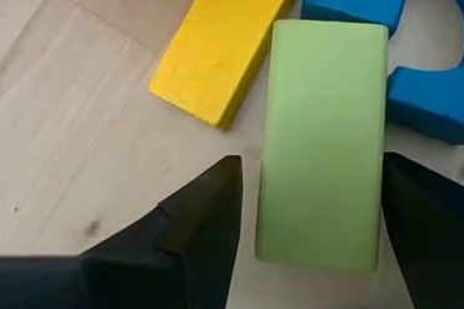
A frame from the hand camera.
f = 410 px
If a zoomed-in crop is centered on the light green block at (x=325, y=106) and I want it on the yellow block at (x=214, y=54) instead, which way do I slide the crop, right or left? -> Left
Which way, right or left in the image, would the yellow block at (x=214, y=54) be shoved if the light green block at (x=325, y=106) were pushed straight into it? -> Left
